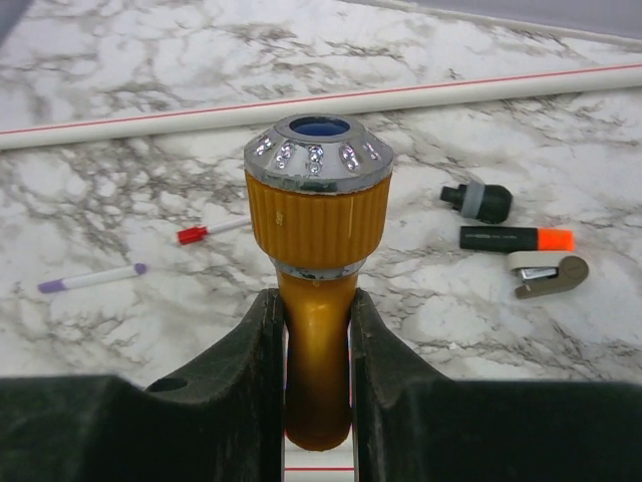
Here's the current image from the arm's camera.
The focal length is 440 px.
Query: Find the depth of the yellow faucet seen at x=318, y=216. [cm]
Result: 10.3 cm
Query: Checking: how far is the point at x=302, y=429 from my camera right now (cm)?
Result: 12.5 cm
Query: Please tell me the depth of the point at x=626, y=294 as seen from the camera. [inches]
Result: 15.4 in
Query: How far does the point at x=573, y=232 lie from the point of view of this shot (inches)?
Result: 16.5 in
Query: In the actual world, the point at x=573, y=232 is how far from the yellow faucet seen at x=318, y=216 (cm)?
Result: 40.3 cm
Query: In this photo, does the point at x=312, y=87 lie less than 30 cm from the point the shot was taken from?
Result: No
